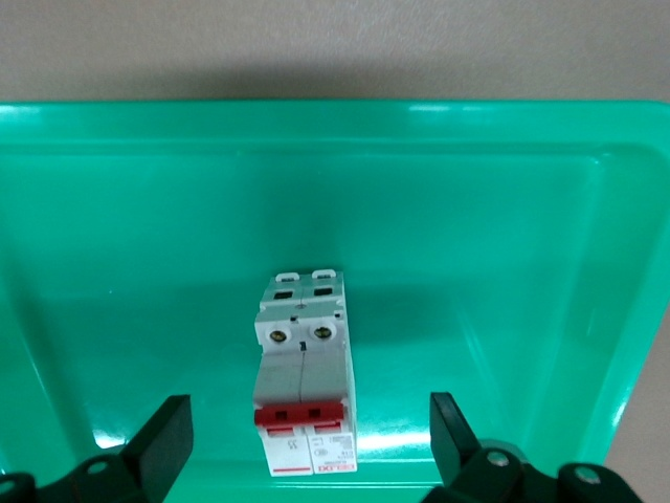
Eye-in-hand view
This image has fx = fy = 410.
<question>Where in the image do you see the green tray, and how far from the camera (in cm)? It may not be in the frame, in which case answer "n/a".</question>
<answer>(503, 210), 18.4cm</answer>
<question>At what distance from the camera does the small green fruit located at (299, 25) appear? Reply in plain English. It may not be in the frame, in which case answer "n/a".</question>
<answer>n/a</answer>
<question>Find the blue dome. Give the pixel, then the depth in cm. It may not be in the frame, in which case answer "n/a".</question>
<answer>n/a</answer>
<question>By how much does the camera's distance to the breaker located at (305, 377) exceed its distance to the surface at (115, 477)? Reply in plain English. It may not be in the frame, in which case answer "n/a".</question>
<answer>The extra depth of the breaker located at (305, 377) over the surface at (115, 477) is 5.5cm.</answer>
